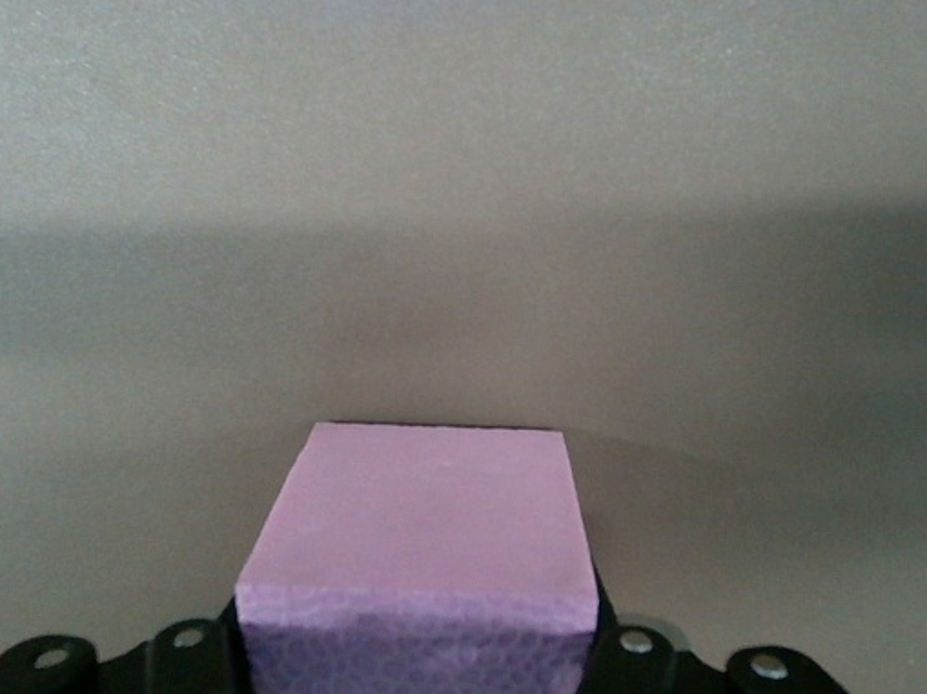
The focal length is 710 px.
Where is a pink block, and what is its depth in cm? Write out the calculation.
Location: (416, 592)
Endpoints: (237, 591), (596, 591)
Span in the image = 596 − 237 = 359 px
Real span ≈ 5.8 cm
Distance from the camera = focal length × real span ÷ span in the image = 710 × 5.8 ÷ 359 = 11.5 cm
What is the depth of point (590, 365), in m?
0.163
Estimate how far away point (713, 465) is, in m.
0.170
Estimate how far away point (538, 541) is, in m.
0.125
